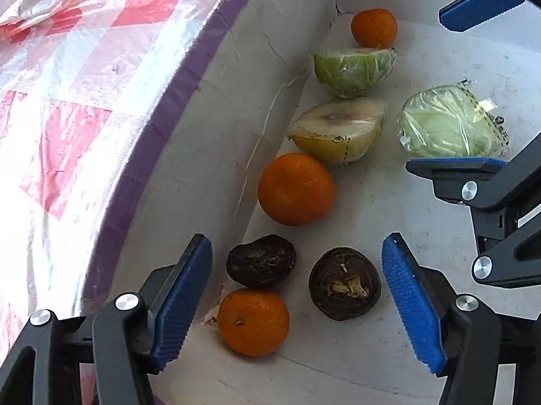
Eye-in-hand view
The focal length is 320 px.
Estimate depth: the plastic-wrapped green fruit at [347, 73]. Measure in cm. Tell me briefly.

From the lens, the plastic-wrapped green fruit at [347, 73] is about 19.4cm away.

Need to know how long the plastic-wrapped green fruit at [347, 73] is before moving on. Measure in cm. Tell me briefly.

Tip to tip, the plastic-wrapped green fruit at [347, 73] measures about 5.0cm.

